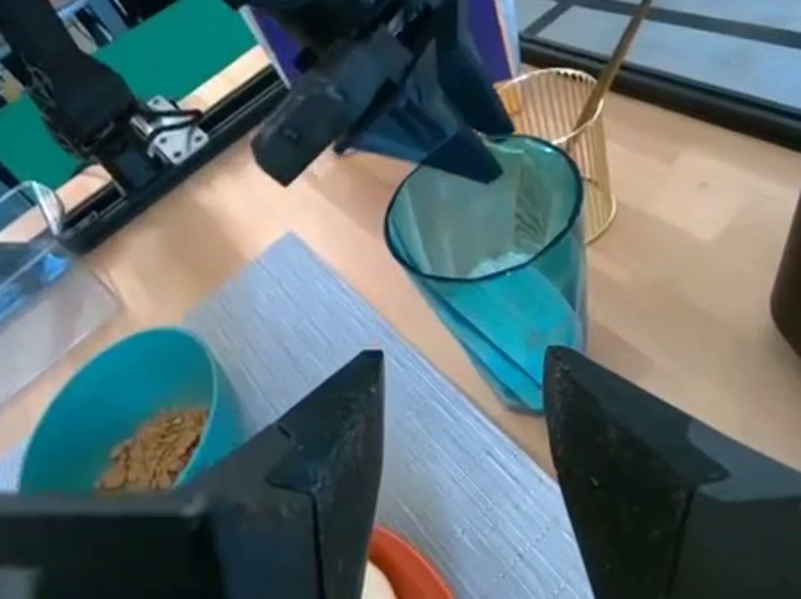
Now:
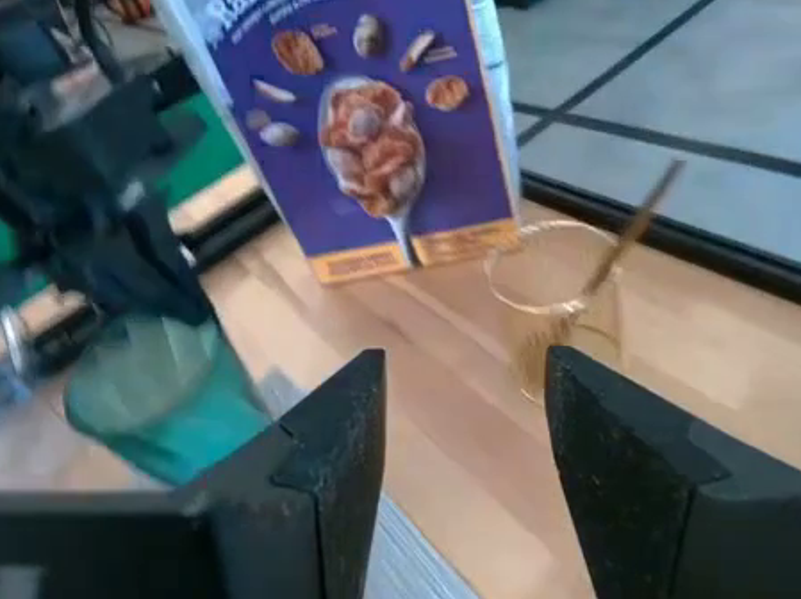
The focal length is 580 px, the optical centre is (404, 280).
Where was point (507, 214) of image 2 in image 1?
[507, 76]
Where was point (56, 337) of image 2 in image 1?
[86, 216]
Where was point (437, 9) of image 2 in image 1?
out of view
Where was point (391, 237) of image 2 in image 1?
hidden
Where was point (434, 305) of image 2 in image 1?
hidden
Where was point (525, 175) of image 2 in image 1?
[527, 40]
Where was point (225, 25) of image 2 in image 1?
out of view
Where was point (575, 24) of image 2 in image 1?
out of view
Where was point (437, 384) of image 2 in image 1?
hidden
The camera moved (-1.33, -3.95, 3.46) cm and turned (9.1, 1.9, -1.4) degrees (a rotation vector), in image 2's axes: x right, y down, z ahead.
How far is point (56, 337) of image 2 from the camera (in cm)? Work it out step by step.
Match in image 1: (86, 216)
Lens distortion: small
With the camera's turn undone = (86, 216) rotated by (-9.1, -1.9, 1.4) degrees = (63, 300)
Disparity in y = 300 − 337 = -37 px
Pixels from centre = 300 − 280 = 20 px
Depth = (focal length × move down − pixels from centre × move ahead) / disparity = (580 × (-3.95) − 20 × 3.46) / (-37) = (-2291 − 69.2) / (-37) = -2360.2 / (-37) = 63.8 cm
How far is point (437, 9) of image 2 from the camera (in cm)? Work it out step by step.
Match in image 1: out of view, so can't triangulate
Depth ≈ 40.0 cm
